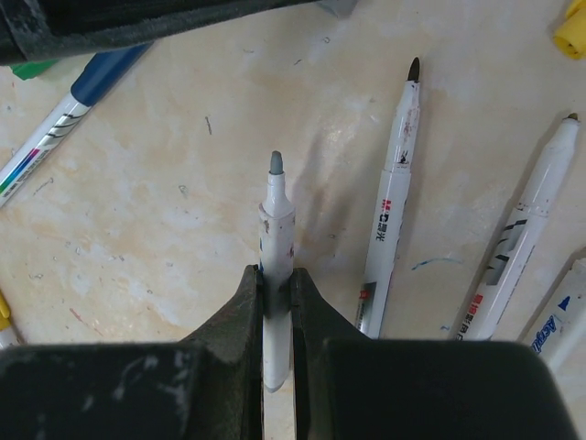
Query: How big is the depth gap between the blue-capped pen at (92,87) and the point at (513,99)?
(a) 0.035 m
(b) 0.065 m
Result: a
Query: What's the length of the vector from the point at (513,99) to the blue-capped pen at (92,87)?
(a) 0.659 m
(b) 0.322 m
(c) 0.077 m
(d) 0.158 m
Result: d
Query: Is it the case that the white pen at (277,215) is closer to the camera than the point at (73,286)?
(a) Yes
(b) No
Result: a
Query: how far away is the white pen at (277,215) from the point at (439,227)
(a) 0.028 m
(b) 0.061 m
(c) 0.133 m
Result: b
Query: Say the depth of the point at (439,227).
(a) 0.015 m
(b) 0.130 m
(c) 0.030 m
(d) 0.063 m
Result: b
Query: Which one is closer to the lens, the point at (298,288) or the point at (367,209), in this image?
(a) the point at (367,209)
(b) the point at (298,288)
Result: b
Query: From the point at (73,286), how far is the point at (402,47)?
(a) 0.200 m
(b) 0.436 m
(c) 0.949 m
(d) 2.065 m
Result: a
